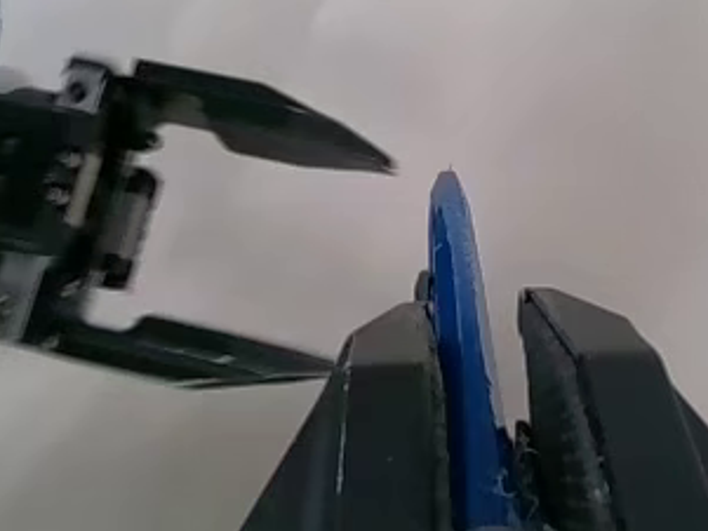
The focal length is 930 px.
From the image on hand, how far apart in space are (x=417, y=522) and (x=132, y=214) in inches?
7.66

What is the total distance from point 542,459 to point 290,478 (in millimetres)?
22

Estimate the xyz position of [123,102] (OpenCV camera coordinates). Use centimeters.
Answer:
(-5.7, -4.1, 23.6)

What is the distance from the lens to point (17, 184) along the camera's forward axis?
213 millimetres

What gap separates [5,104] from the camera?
0.215 meters

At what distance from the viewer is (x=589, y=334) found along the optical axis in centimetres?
7.9

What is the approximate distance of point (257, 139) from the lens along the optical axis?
24.8cm

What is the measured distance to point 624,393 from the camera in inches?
2.78

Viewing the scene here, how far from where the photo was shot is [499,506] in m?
0.070

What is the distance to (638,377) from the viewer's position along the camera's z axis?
2.85 inches

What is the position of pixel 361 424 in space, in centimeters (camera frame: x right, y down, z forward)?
(0.1, 1.2, 7.0)

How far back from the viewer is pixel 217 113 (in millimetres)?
241

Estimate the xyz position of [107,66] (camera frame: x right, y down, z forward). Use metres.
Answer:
(-0.059, -0.048, 0.227)

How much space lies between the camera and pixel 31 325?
22.7 centimetres
